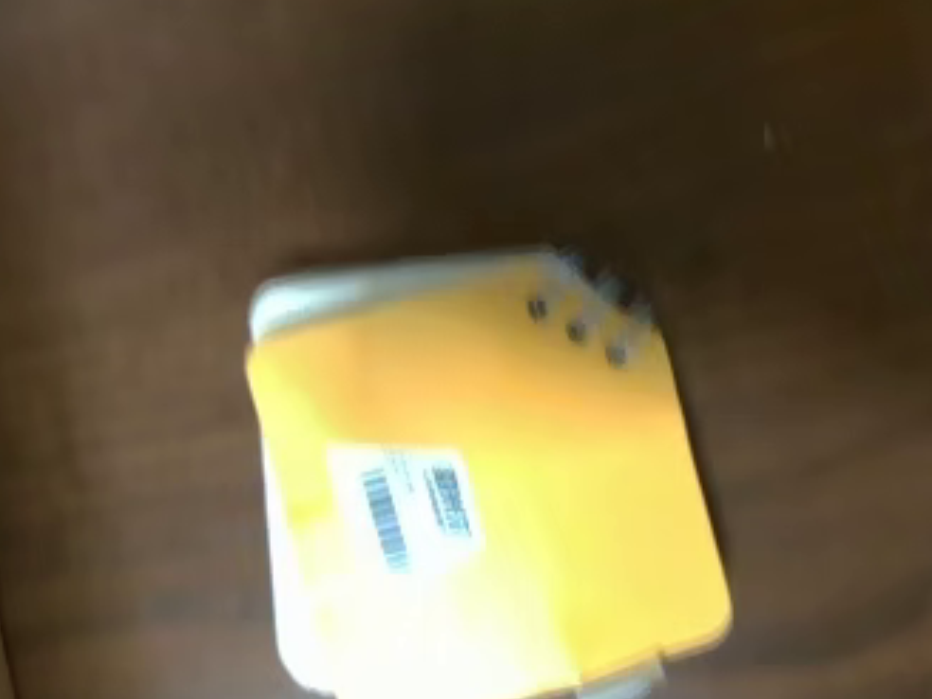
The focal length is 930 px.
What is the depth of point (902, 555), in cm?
18.8
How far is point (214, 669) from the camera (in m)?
0.199
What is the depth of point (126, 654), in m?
0.200
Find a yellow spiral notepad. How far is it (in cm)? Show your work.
Position in the image: (495, 552)
Opposite edges: (270, 518), (684, 429)
Size in the image = √((684 - 270)² + (518 - 429)²) = 423 px
Physical size ≈ 8.3 cm
Distance = focal length · physical size / size in the image = 930 · 8.3 / 423 = 18.2 cm
